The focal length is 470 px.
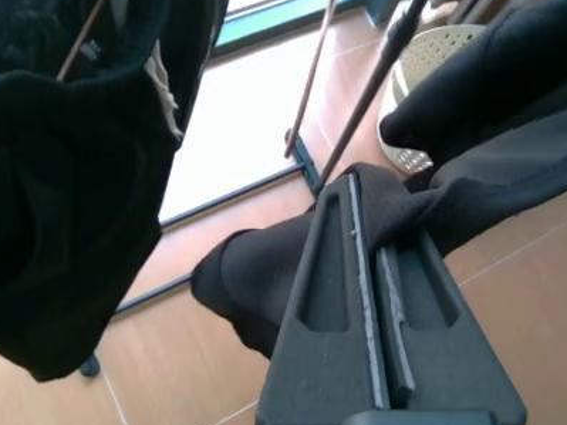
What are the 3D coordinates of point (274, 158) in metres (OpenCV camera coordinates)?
(-0.022, -0.166, 1.436)

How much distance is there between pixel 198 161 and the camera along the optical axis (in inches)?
55.58

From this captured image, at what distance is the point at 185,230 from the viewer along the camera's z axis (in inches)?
53.32

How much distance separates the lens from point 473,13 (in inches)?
58.67

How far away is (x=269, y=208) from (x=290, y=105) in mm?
346

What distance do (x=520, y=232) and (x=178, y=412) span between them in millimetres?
1159

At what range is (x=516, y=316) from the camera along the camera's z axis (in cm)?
137.1

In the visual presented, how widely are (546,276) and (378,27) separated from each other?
1.01 m

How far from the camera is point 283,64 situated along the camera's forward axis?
152.4 cm

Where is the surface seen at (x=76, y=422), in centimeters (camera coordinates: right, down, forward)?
(-52.3, 53.6, 122.6)

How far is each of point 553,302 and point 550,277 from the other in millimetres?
77

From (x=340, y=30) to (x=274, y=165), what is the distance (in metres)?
0.55

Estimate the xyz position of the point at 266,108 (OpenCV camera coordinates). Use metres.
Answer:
(-0.049, -0.328, 1.476)

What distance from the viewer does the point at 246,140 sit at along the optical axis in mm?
1443

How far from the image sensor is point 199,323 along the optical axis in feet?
4.26

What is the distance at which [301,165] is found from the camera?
141.1 centimetres

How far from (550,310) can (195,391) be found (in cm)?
109.4

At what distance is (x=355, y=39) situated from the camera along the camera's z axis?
5.192ft
